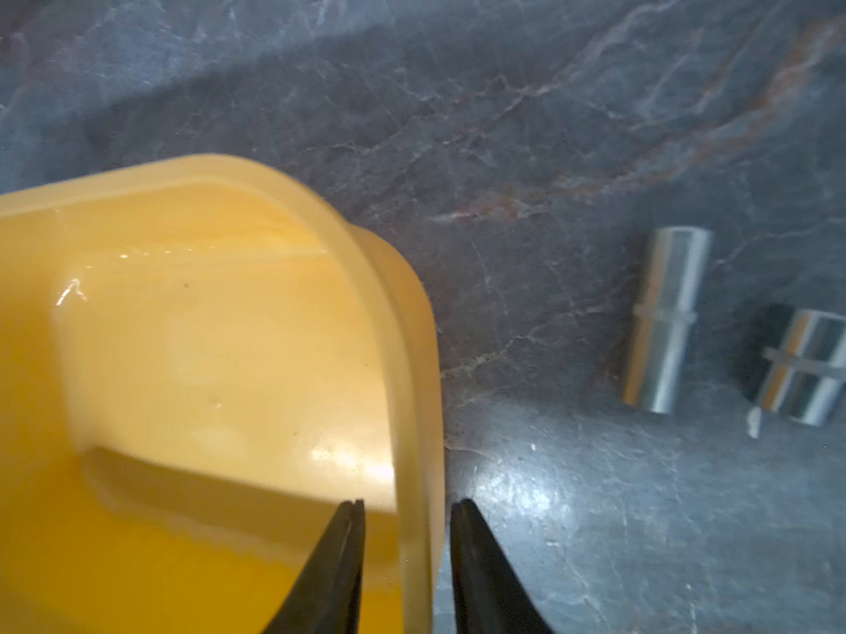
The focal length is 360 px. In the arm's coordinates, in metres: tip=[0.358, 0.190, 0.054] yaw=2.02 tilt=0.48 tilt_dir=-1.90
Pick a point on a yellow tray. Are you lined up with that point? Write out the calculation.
Yellow tray: at (174, 379)
Where the gripper would land: (448, 441)
Offset right in the picture ≈ -0.138 m
Offset up in the picture ≈ 0.009 m
Picture right, in the arm's axes = (cos(yaw), sin(yaw)) = (cos(2.02), sin(2.02)) = (-0.434, 0.901)
Picture up, in the arm's axes = (-sin(yaw), cos(yaw)) = (-0.901, -0.434)
Move = offset right * picture right + offset up * picture up = -0.138 * (-0.434, 0.901) + 0.009 * (-0.901, -0.434) = (0.052, -0.128) m
New position = tip + move = (0.358, 0.190) + (0.052, -0.128) = (0.410, 0.062) m
Distance to move = sqrt(0.052^2 + (-0.128)^2) = 0.138 m
Lined up (within 0.02 m)? 0.138 >= 0.02, so no
